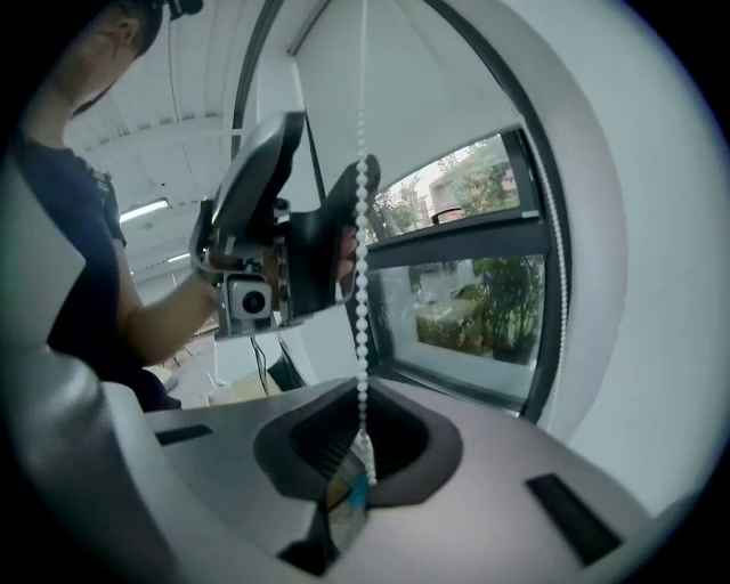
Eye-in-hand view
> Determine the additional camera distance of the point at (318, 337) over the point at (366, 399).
644 mm
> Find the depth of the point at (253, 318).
117 mm
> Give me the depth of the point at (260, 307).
119 mm
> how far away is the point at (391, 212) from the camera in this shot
752 mm
